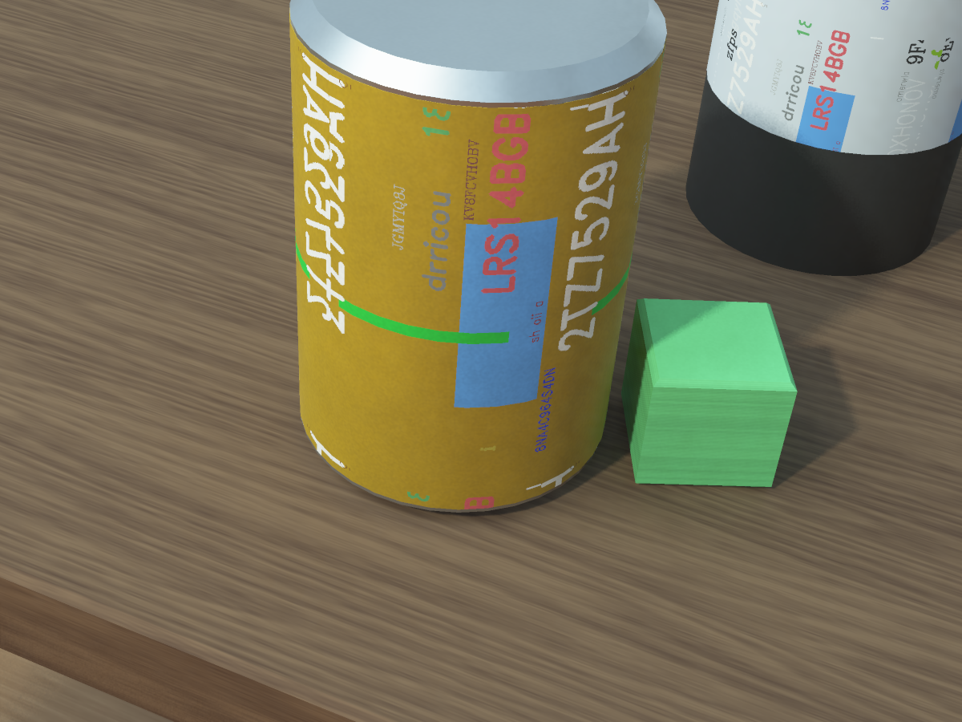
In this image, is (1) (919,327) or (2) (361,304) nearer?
(2) (361,304)

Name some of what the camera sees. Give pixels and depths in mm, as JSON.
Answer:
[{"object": "cube", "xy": [706, 393], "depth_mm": 304}]

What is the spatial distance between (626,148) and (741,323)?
0.072 metres

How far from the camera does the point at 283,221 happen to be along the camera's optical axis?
399 mm

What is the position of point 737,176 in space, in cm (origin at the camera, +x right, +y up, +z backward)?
(7.3, 5.2, -39.0)

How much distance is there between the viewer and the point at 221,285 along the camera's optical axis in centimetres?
37.3

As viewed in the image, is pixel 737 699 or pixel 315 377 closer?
pixel 737 699

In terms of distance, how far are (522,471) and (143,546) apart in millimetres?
84

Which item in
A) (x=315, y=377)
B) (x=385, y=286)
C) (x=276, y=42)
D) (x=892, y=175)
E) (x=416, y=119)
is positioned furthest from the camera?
(x=276, y=42)

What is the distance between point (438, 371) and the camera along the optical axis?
281mm

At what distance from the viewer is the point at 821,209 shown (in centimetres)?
38.2

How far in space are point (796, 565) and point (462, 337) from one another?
0.094m

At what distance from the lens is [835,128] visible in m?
0.366

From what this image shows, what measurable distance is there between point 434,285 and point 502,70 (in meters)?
0.046

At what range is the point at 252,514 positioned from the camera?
0.307 metres

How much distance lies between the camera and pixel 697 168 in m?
0.409

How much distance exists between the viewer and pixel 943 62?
355mm

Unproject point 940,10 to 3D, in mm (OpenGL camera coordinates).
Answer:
(115, 88, -345)
